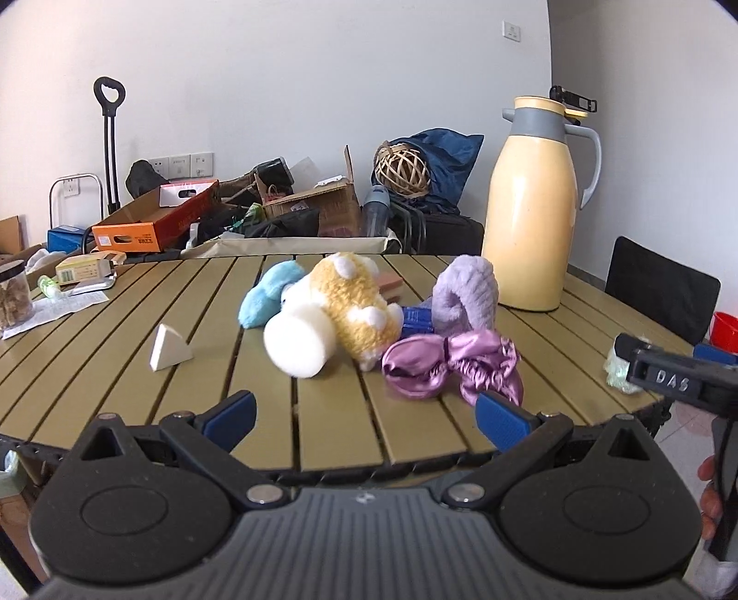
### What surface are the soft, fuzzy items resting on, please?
A slatted tabletop

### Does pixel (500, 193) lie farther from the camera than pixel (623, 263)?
Nope.

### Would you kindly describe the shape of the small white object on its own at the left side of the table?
It looks like a triangular wedge.

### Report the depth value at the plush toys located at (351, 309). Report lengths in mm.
Approximately 291 millimetres.

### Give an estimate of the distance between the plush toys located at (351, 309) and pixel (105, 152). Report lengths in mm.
Approximately 997 millimetres.

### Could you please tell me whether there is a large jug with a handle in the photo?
Yes, there is a large jug with a handle.

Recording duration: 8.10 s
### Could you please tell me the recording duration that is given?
8.10 s

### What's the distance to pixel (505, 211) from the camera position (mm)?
Approximately 441 millimetres.

